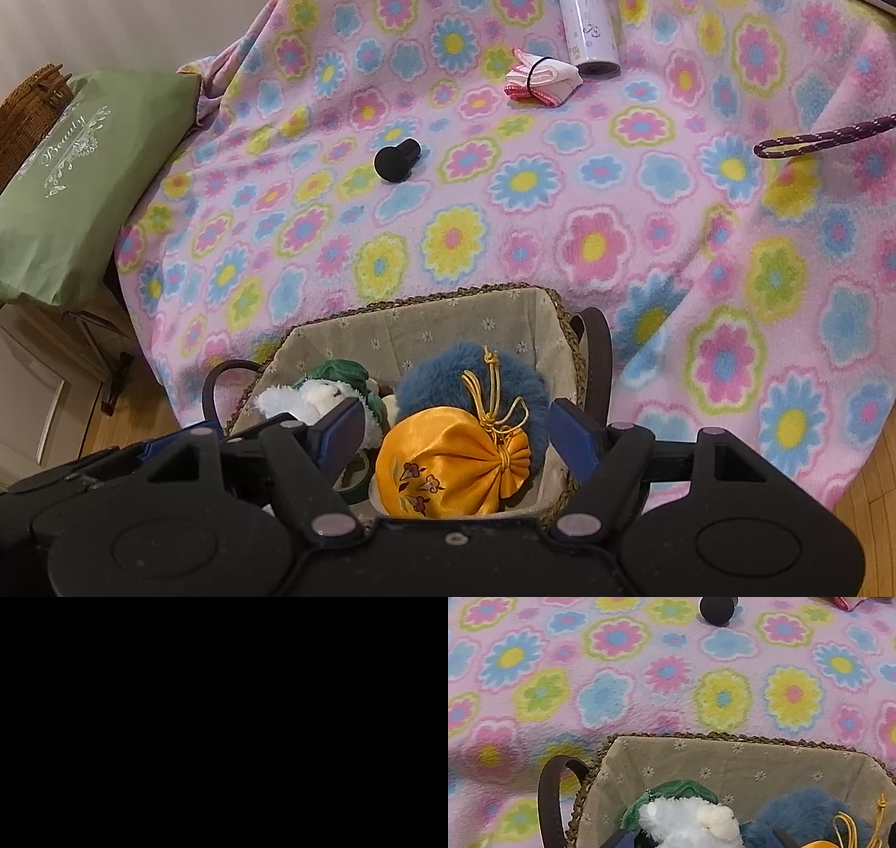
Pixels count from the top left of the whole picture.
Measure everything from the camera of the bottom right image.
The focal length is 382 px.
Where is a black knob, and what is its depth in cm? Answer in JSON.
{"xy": [715, 606], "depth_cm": 39.6}
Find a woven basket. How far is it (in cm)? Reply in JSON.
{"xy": [731, 740], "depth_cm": 30.7}
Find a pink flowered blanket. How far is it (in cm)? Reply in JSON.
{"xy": [649, 662], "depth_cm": 34.0}
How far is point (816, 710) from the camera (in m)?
0.329
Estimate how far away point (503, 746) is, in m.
0.288
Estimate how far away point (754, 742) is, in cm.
30.8
